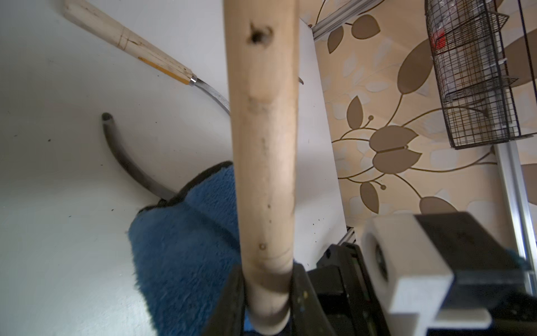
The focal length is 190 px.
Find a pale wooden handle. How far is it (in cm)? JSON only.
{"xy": [82, 13], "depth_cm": 19.2}
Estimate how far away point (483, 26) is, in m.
0.423
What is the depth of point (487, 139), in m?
0.472
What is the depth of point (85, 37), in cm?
20.2
